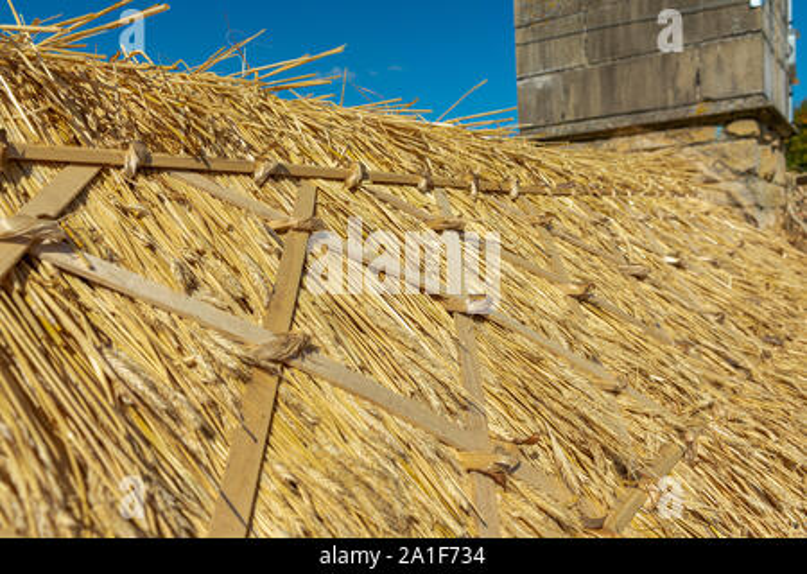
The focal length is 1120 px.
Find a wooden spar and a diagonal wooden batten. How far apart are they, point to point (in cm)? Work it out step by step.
Wooden spar: pixel (251, 338), depth ≈ 130.2 cm
Diagonal wooden batten: pixel (503, 318), depth ≈ 161.7 cm
Offset across the image ≈ 32.0 cm
Depth offset = 161.7 − 130.2 = 31.5 cm
Straight-line distance = √(offset across the image² + depth offset²) = √(32.0² + 31.5²) = 44.9 cm
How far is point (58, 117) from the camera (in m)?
1.438
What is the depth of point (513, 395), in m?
1.472
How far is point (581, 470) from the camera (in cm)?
142.4
